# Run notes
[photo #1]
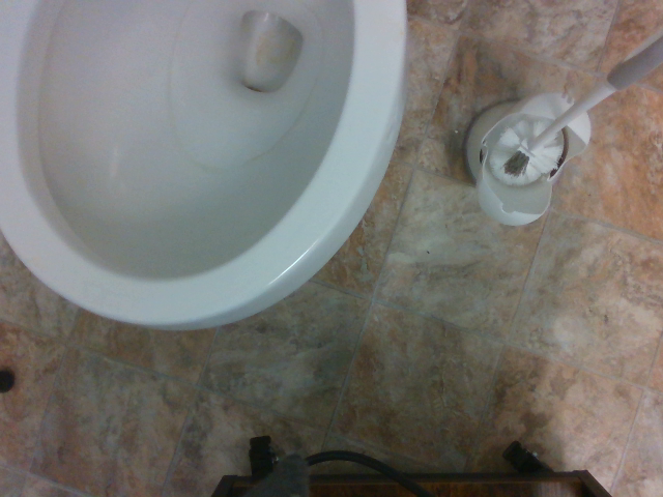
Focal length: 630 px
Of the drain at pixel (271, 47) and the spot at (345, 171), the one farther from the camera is the drain at pixel (271, 47).
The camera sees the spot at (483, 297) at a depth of 89 cm.
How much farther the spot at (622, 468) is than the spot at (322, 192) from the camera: 35 cm.
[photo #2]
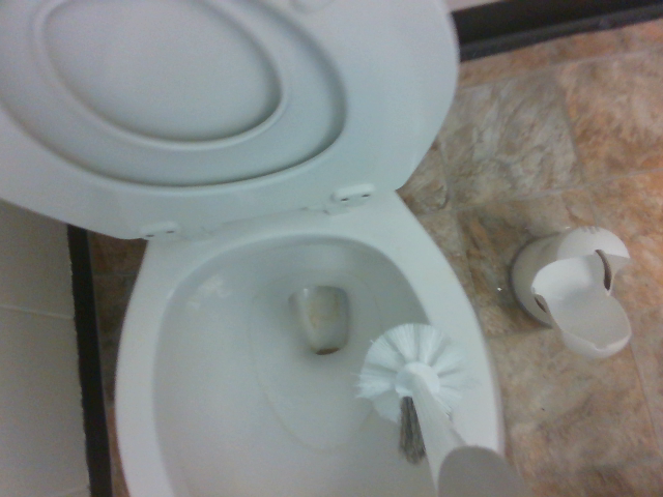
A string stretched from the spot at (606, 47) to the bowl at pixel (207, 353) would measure 76 cm.
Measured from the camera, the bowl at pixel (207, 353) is 68 cm away.
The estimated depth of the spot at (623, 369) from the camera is 90 cm.
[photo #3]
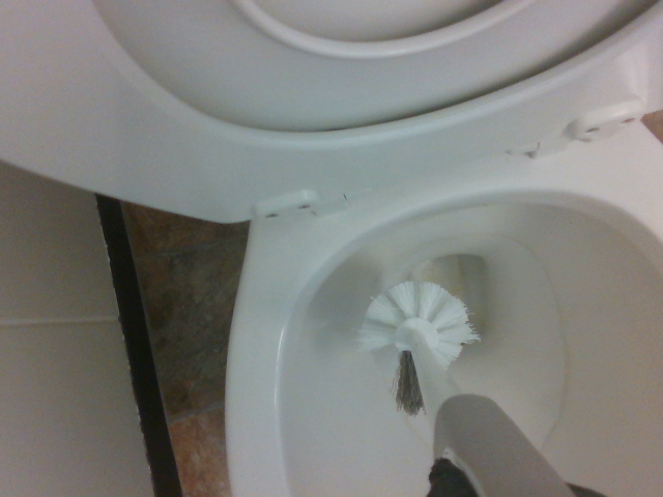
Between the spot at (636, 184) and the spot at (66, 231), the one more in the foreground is the spot at (636, 184).
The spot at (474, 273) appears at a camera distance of 63 cm.
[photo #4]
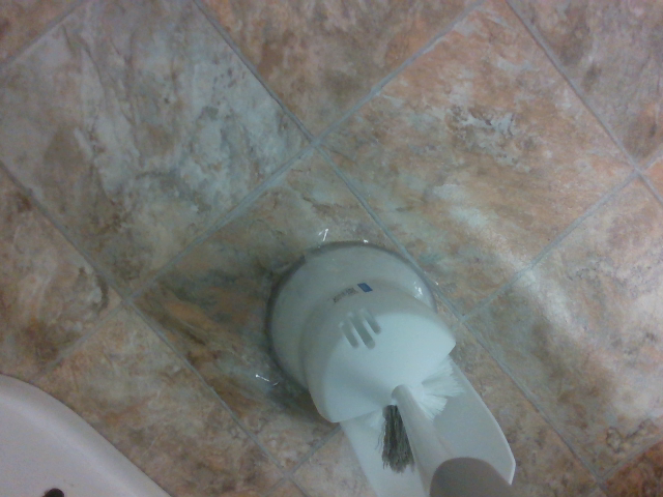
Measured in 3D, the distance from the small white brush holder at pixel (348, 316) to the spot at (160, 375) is 22 cm.
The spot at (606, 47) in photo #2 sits 97 cm from the camera.
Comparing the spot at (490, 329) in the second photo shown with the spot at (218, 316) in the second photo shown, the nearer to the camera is the spot at (218, 316) in the second photo shown.
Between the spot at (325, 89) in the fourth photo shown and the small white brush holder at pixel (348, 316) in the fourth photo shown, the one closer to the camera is the small white brush holder at pixel (348, 316) in the fourth photo shown.
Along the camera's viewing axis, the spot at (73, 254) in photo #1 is 55 cm out.
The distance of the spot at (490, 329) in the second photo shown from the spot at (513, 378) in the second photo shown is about 8 cm.
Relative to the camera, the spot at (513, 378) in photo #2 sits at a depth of 92 cm.
